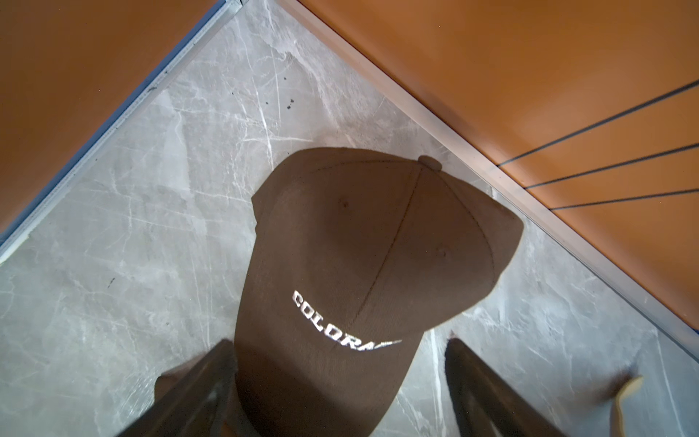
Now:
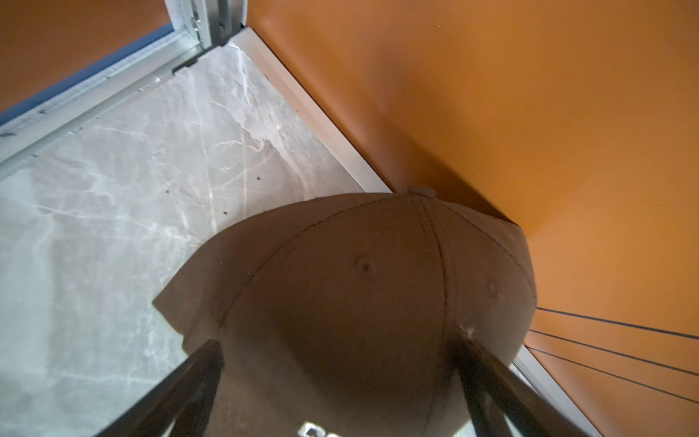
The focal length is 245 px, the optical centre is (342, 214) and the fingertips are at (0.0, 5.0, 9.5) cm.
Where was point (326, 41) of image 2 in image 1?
out of view
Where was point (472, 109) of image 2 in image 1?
out of view
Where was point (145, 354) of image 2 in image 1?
[233, 184]
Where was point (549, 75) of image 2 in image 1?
out of view
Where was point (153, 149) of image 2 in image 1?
[222, 69]
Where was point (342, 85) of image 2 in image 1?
out of view
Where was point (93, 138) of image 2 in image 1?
[192, 68]
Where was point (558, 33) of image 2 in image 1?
out of view
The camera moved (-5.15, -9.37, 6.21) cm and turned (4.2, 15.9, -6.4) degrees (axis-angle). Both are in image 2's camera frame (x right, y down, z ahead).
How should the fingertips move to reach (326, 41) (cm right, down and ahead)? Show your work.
Same point in image 1: out of view, so can't triangulate
Estimated depth ≈ 15.8 cm
Right of the camera ≈ -1.0 cm
Down from the camera ≈ -10.4 cm
Offset = (right, down, depth) - fingertips = (-1.0, -10.4, 15.8) - (0.0, 5.0, 9.5) = (-1.0, -15.4, 6.3) cm
Between the fingers? no
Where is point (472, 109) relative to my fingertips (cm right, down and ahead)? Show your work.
Same point in image 1: out of view, so can't triangulate
Estimated depth ≈ 12.6 cm
Right of the camera ≈ 6.7 cm
Down from the camera ≈ -5.0 cm
Offset = (right, down, depth) - fingertips = (6.7, -5.0, 12.6) - (0.0, 5.0, 9.5) = (6.7, -10.0, 3.1) cm
Between the fingers? no
